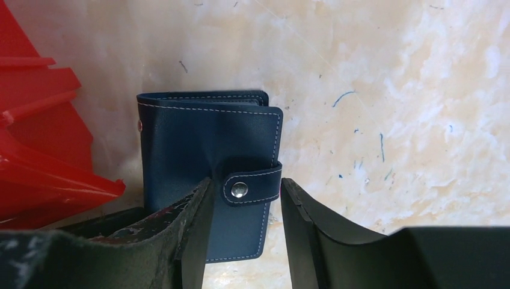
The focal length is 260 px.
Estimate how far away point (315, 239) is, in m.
0.070
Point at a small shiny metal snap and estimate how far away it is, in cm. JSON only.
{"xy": [239, 188], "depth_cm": 15.1}
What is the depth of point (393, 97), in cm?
18.5
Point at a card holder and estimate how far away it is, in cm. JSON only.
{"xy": [211, 130], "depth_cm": 14.0}
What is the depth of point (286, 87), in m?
0.162
